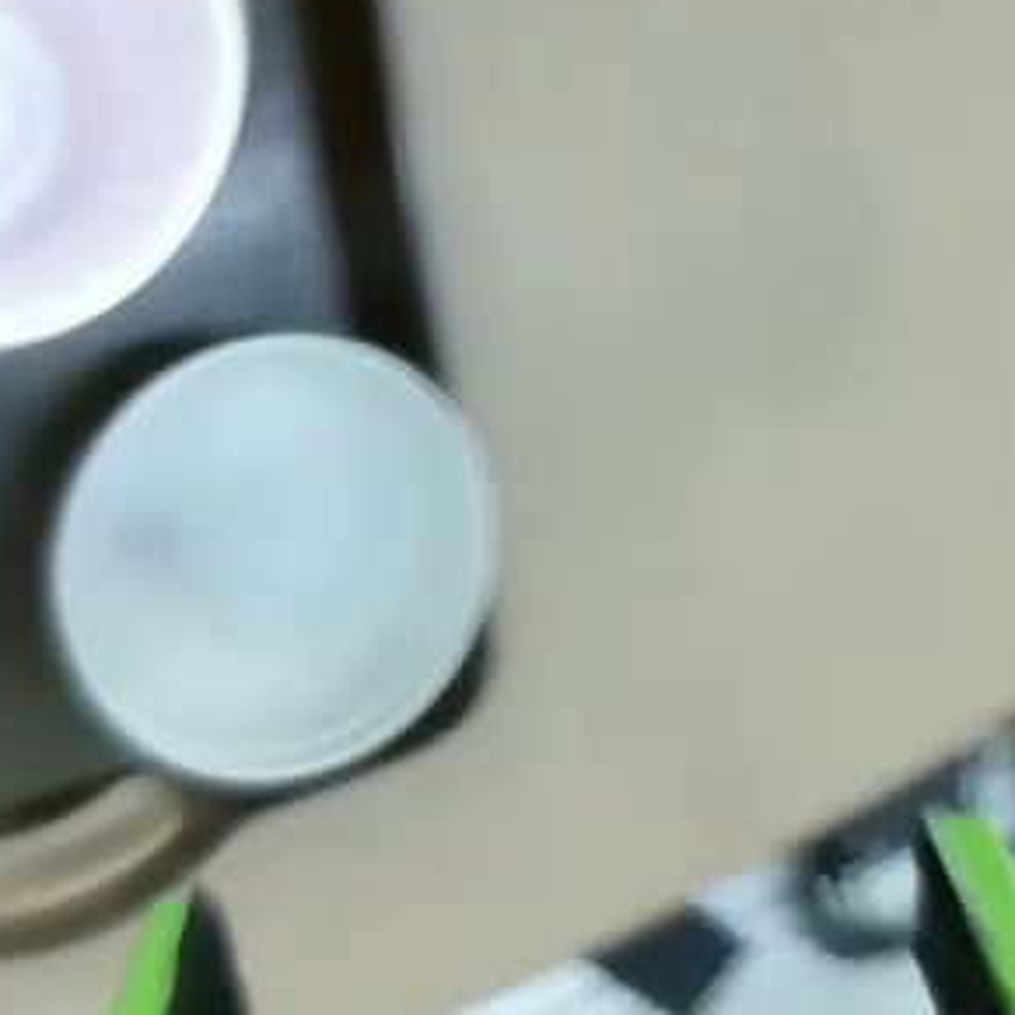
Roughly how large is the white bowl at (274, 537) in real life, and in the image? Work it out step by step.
Real size ≈ 12.4 cm
Edge pixels: (273, 337), (273, 785)
Size in pixels = 785 - 337 = 448 px
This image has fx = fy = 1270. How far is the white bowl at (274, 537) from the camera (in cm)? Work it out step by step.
Distance from the camera = focal length × real size / size in pixels = 1270 × 12.4 / 448 = 35.2 cm
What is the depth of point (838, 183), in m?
0.46
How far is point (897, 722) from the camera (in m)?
0.53
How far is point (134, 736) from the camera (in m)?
0.33
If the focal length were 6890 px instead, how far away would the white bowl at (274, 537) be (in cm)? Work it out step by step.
Distance from the camera = focal length × real size / size in pixels = 6890 × 12.4 / 448 = 190.7 cm
